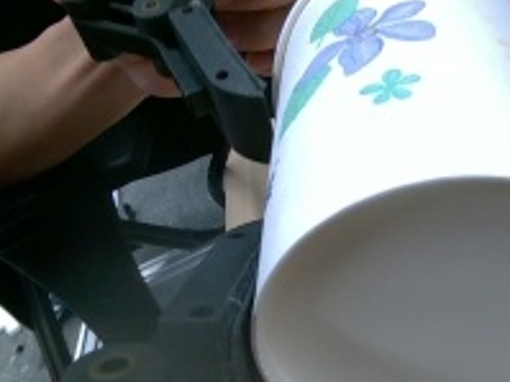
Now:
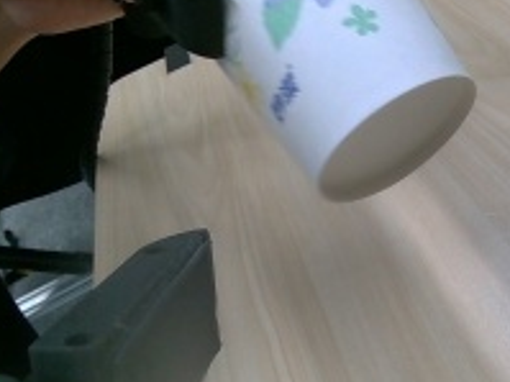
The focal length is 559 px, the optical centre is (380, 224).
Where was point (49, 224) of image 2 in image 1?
[163, 200]
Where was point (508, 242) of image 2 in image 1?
out of view
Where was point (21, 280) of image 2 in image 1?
[136, 251]
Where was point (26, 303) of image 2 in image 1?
[141, 273]
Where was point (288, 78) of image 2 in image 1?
moved
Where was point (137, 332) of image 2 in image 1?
on the gripper
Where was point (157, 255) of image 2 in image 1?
on the gripper
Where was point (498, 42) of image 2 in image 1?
out of view
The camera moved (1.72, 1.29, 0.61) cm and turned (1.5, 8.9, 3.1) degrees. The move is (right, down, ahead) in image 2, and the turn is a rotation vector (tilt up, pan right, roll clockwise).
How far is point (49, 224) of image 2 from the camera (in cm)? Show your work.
Same point in image 1: (163, 200)
Lens distortion: small
Without the rotation = (163, 200) rotated by (-1.5, -8.9, -3.1) degrees = (55, 229)
Disparity in x = 55 - 49 = 6 px, too small to triangulate
Depth by eye ≈ 151.6 cm
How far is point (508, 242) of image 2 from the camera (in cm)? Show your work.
Same point in image 1: out of view, so can't triangulate
Depth by eye ≈ 23.3 cm
